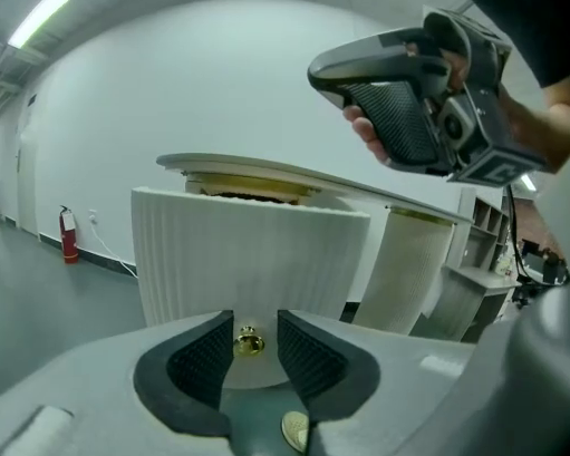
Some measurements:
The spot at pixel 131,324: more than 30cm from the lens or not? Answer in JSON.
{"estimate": true}
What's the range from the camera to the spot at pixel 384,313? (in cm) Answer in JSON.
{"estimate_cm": 62.0}
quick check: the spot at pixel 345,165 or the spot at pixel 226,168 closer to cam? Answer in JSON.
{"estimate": "spot at pixel 226,168"}
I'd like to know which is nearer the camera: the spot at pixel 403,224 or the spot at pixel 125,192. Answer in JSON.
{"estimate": "spot at pixel 403,224"}
